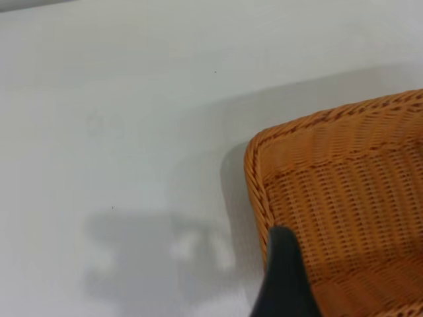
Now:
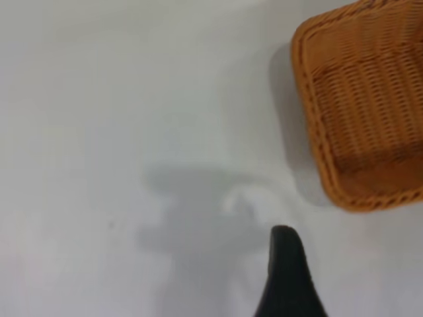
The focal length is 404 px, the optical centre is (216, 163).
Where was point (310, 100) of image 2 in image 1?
[264, 213]
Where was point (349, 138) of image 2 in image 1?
[304, 247]
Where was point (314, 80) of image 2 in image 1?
[266, 185]
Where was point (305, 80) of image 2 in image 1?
[259, 192]
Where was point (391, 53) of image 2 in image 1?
[343, 160]
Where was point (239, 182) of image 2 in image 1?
[184, 296]
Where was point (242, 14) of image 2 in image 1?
[192, 111]
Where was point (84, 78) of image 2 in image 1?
[7, 173]
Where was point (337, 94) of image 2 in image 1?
[290, 199]
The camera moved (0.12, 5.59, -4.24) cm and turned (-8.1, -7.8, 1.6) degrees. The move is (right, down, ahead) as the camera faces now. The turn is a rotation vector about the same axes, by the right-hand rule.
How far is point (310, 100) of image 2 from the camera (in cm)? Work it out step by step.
Match in image 1: (264, 213)
Lens distortion: small
With the camera's turn undone = (264, 213) rotated by (8.1, 7.8, -1.6) degrees = (321, 154)
Disparity in y = 154 - 100 = 54 px
Pixels from centre = 154 - 163 = -9 px
Depth = (focal length * move down - pixels from centre * move ahead) / disparity = (404 * 5.59 - (-9) * (-4.24)) / 54 = (2258.36 - 38.16) / 54 = 2220.2 / 54 = 41.1 cm
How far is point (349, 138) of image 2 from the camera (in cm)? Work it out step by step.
Match in image 1: (304, 247)
Lens distortion: small
With the camera's turn undone = (304, 247) rotated by (8.1, 7.8, -1.6) degrees = (363, 188)
Disparity in y = 188 - 138 = 50 px
Pixels from centre = 188 - 163 = 25 px
Depth = (focal length * move down - pixels from centre * move ahead) / disparity = (404 * 5.59 - 25 * (-4.24)) / 50 = (2258.36 - (-106)) / 50 = 2364.36 / 50 = 47.3 cm
